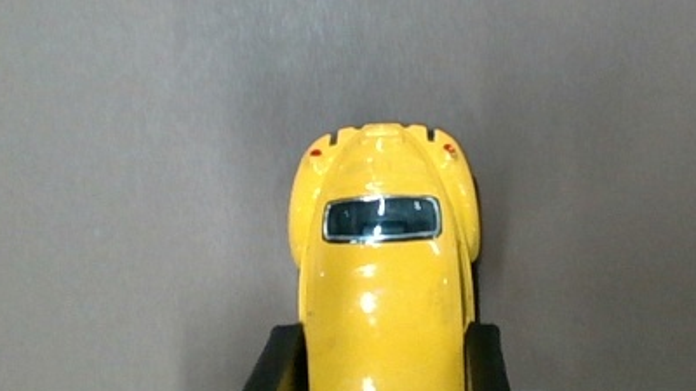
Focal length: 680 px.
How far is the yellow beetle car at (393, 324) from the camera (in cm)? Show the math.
Real size ≈ 3.6 cm
Opposite edges: (303, 324), (467, 324)
Apparent size = 467 - 303 = 164 px
Depth = focal length × real size / apparent size = 680 × 3.6 / 164 = 14.9 cm
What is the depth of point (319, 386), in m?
0.144
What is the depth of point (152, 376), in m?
0.182
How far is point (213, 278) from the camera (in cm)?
18.3
